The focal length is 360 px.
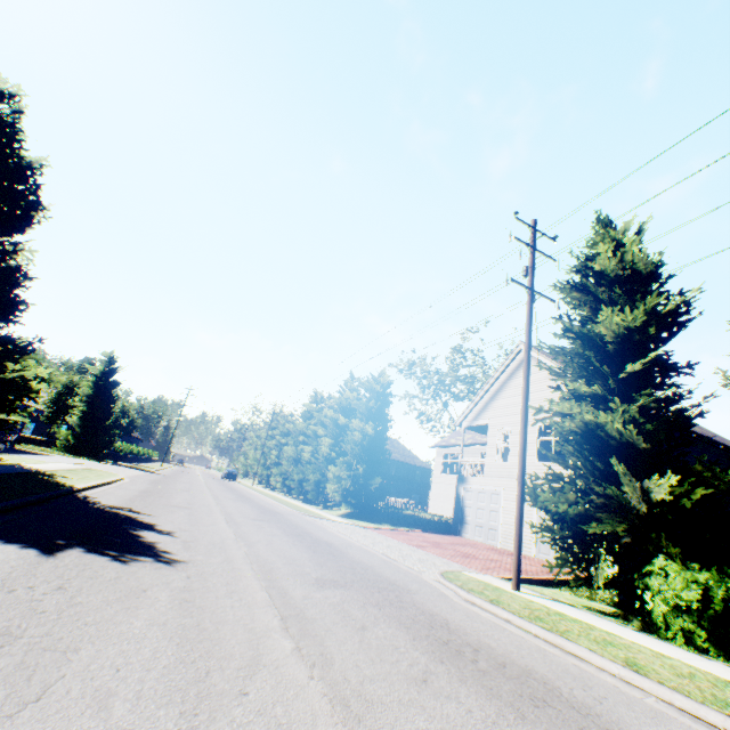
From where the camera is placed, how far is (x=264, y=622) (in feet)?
13.7

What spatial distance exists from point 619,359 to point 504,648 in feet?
29.6

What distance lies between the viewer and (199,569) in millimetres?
5684

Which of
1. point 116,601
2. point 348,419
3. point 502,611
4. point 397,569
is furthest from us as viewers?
point 348,419

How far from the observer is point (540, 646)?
18.1 ft

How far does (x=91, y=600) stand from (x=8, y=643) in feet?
3.63

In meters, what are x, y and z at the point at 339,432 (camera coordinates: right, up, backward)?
(-2.23, -5.90, -31.73)

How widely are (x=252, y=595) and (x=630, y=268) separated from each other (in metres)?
13.3

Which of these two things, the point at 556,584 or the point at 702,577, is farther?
the point at 556,584

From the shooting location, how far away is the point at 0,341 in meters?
14.0

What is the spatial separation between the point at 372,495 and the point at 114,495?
16.2m

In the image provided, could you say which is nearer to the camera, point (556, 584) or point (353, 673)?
point (353, 673)

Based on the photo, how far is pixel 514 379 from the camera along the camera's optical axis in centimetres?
2161

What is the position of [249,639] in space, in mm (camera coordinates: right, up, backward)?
(-1162, -2752, -3662)

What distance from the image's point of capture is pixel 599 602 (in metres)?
10.7

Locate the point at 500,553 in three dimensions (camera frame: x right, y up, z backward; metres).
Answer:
(6.17, -8.62, -16.67)

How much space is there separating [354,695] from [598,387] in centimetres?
977

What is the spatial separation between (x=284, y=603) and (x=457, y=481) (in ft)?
66.0

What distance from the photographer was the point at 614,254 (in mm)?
12297

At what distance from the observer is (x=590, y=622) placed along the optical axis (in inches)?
291

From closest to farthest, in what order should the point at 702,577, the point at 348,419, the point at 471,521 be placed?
the point at 702,577, the point at 471,521, the point at 348,419

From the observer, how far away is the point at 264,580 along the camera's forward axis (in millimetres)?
5871

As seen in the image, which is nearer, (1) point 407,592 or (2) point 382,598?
(2) point 382,598
